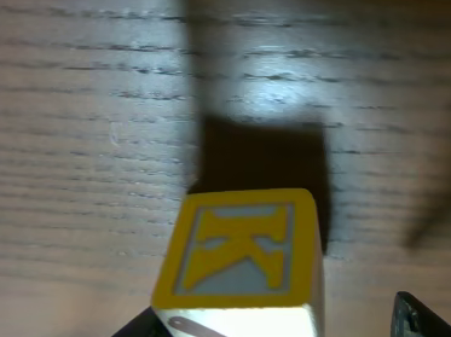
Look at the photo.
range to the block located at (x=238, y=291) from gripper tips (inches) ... 1.2
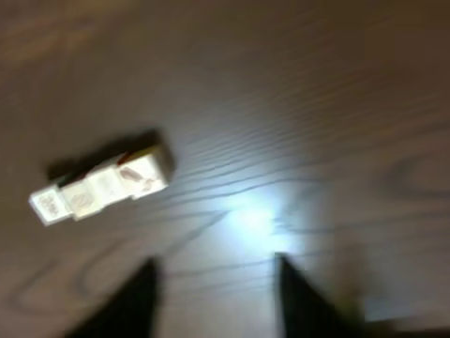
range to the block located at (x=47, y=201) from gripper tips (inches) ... 8.5
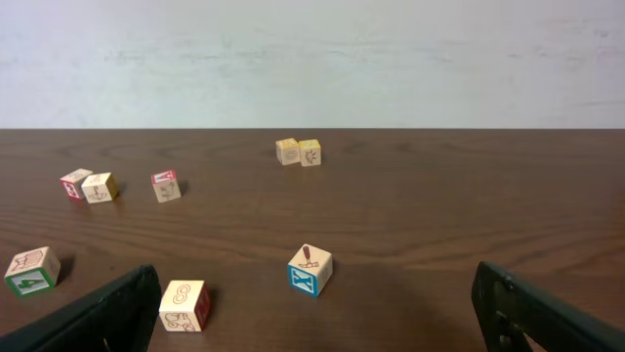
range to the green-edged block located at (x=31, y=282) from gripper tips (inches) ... 13.1
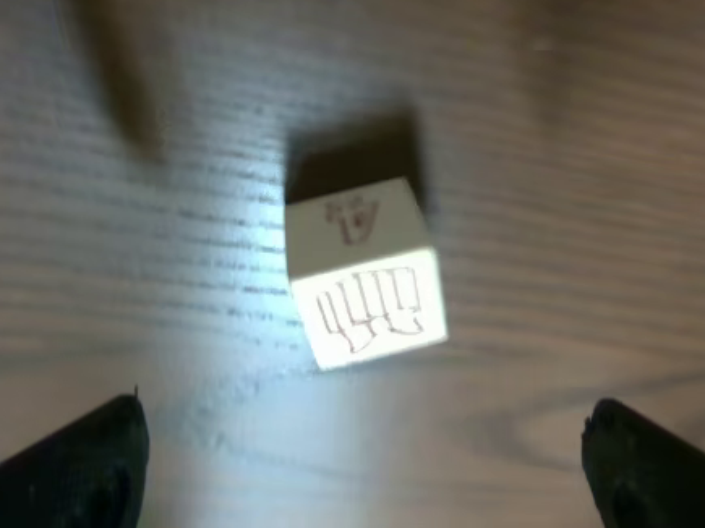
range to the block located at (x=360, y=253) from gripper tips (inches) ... 1.4
